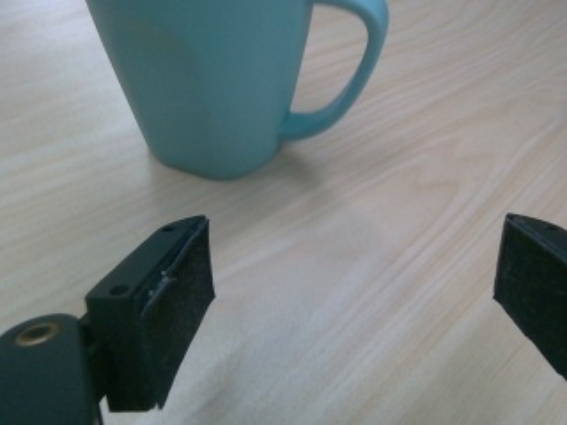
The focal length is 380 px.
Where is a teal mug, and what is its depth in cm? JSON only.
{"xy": [206, 55], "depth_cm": 12.9}
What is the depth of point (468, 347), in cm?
15.6
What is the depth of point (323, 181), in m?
0.198
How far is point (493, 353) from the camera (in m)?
0.157
